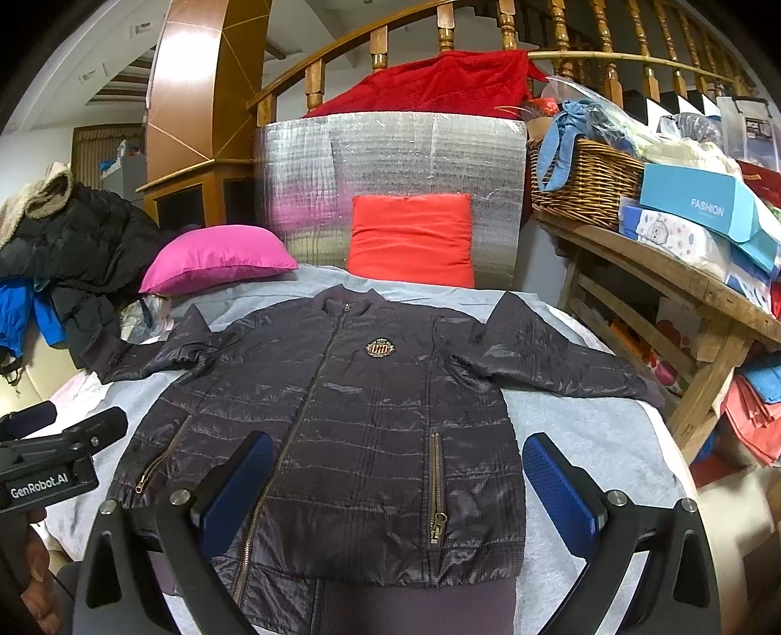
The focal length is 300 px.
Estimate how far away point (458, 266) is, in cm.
87.8
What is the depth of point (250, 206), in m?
0.984
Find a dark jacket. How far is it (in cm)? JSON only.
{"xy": [397, 481], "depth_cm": 29.4}
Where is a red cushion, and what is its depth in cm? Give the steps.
Position in the image: (405, 239)
Opposite edges: (351, 241), (471, 241)
Size in the image = 471 - 351 = 120 px
Physical size ≈ 38.7 cm
Depth = focal length · physical size / size in the image = 300 · 38.7 / 120 = 96.8 cm
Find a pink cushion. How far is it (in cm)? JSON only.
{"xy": [201, 259], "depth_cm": 55.1}
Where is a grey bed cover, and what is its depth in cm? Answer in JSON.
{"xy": [606, 435], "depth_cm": 33.9}
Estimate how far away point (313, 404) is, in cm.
40.5
